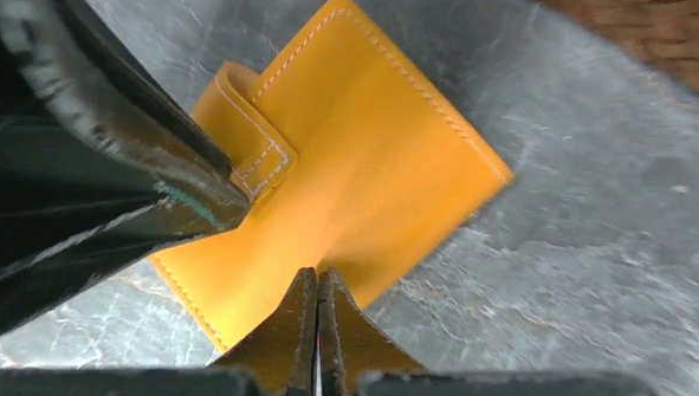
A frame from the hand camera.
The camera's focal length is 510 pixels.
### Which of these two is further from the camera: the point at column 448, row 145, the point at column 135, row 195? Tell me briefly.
Farther: the point at column 448, row 145

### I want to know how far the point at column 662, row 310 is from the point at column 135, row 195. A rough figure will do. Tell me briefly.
They're about 16 centimetres apart.

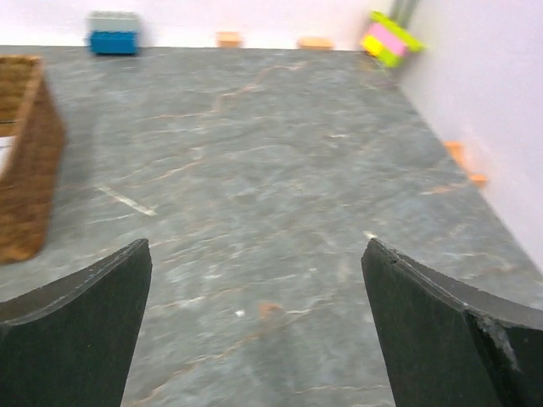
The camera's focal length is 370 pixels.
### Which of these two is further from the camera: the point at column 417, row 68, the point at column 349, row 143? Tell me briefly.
Farther: the point at column 417, row 68

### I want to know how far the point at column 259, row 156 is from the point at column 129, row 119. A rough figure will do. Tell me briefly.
They're about 16 centimetres apart.

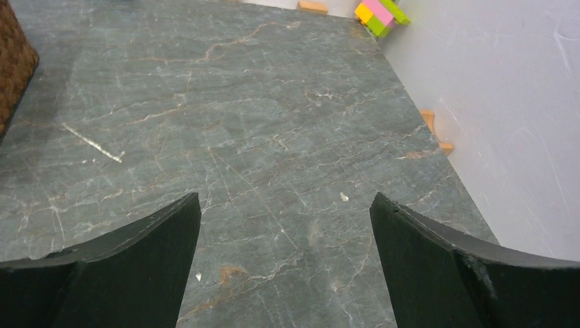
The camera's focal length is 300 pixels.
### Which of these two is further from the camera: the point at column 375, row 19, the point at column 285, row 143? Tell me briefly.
Farther: the point at column 375, row 19

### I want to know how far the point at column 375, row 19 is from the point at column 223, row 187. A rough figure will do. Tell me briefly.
They're about 41 centimetres apart.

